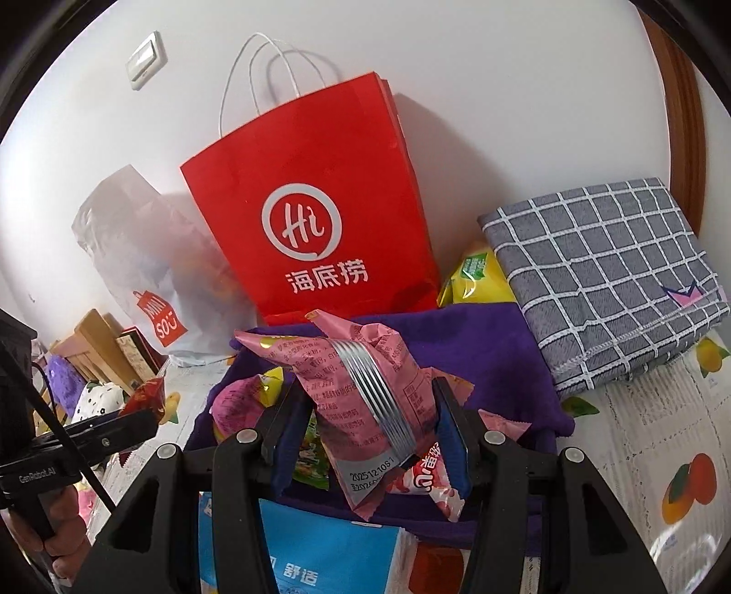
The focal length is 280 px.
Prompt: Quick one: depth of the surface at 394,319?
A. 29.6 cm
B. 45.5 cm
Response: A. 29.6 cm

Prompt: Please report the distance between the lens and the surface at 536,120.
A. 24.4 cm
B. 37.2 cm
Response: A. 24.4 cm

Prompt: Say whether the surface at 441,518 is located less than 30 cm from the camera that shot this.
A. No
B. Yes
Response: B. Yes

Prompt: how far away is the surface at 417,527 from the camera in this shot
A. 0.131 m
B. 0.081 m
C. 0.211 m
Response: A. 0.131 m

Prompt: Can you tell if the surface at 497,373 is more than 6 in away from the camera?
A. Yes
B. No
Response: A. Yes

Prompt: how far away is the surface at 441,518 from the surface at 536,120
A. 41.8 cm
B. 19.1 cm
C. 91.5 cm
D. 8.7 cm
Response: A. 41.8 cm

